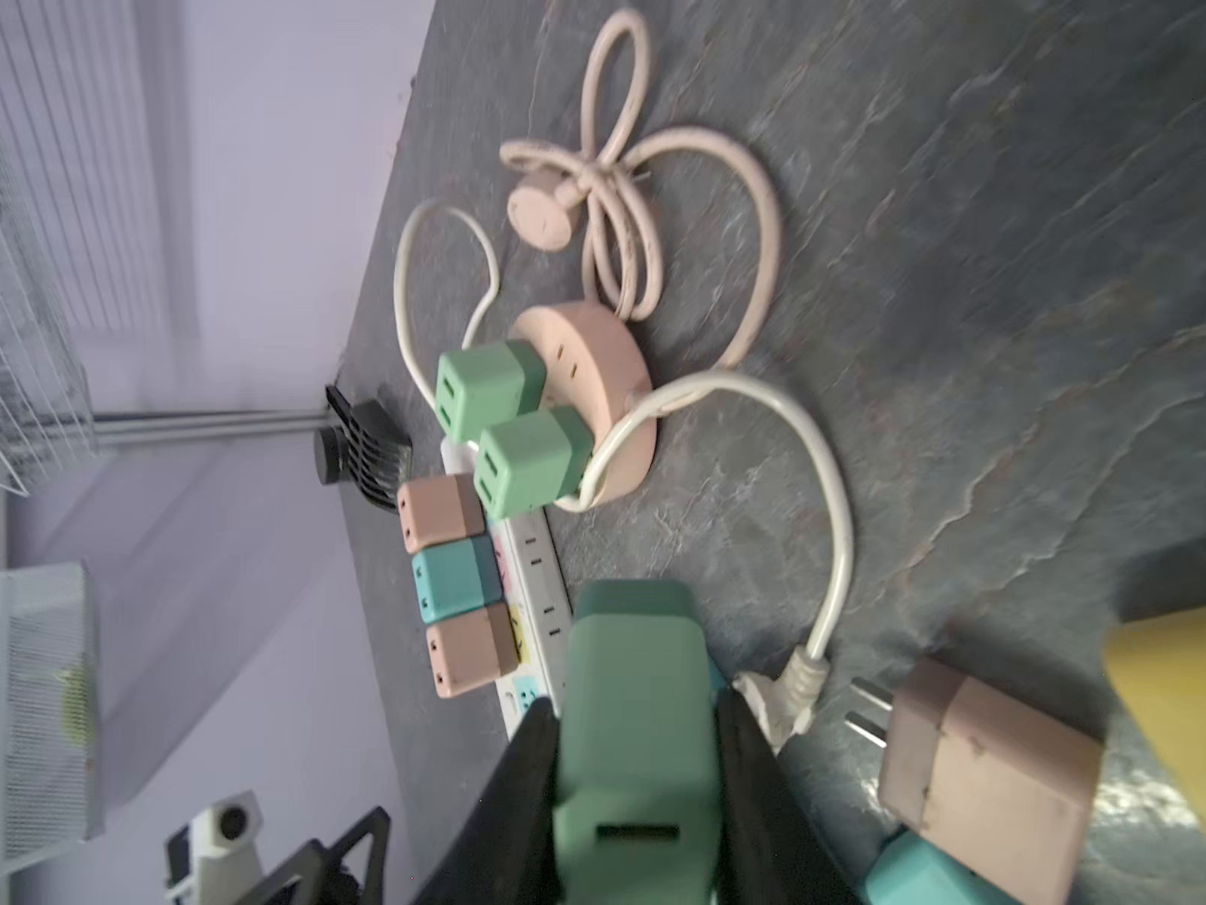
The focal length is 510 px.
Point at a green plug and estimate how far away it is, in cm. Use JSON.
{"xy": [532, 457], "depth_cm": 21.6}
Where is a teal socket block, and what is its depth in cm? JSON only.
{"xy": [492, 378], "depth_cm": 23.6}
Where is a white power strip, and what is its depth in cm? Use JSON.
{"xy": [532, 582], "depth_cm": 31.7}
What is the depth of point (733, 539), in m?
0.224
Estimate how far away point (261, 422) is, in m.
0.807
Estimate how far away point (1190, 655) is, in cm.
10.5
